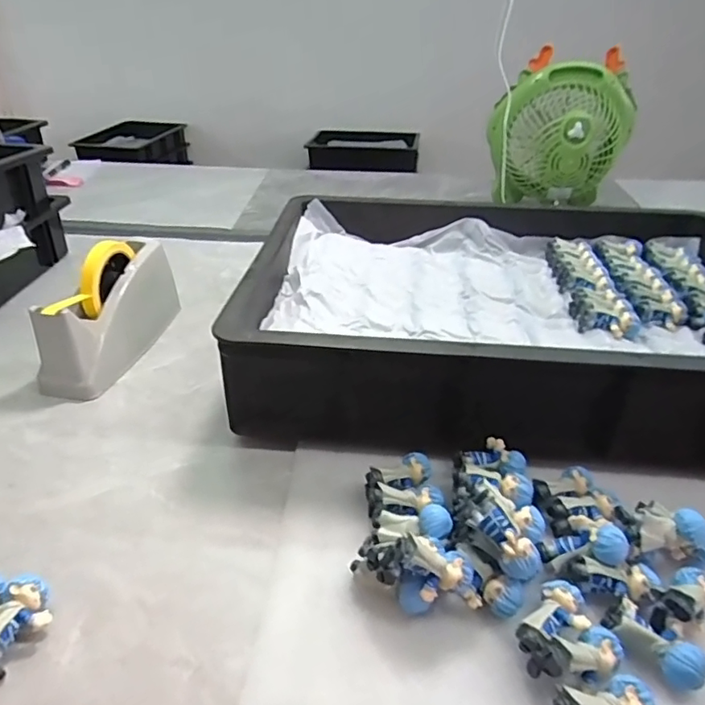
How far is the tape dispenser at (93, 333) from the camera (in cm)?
64.4
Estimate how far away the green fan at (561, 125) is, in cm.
99.3
